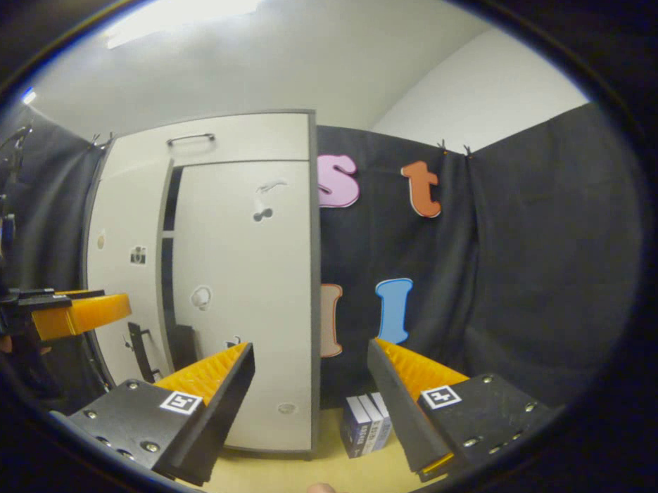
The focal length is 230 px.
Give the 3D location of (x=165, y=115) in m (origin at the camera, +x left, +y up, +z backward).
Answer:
(1.495, 1.439, -1.348)

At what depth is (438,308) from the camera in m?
0.726

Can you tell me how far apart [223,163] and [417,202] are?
677mm

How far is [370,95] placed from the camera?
1.520m

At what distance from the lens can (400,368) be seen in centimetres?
10.5

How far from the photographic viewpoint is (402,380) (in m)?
0.091

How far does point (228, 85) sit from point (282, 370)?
2071 millimetres

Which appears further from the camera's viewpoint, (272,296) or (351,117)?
(351,117)

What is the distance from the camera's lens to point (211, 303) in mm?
333

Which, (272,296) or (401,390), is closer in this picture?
(401,390)

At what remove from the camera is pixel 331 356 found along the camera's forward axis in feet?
2.237

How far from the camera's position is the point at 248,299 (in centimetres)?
34.3

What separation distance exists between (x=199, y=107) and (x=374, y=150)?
1743 millimetres

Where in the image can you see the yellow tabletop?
(278,477)

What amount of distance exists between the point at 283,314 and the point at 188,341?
0.590 feet

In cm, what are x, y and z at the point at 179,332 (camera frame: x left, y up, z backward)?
(25.1, -16.8, -29.3)

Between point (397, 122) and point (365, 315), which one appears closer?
point (365, 315)

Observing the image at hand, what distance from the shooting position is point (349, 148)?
32.75 inches
